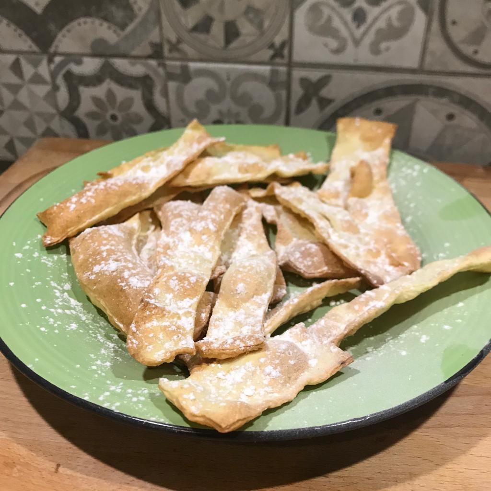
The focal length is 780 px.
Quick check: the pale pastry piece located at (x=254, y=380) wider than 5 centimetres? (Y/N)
N

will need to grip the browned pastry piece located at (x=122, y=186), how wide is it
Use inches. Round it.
1

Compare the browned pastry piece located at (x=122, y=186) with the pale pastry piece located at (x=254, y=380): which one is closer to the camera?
pale pastry piece

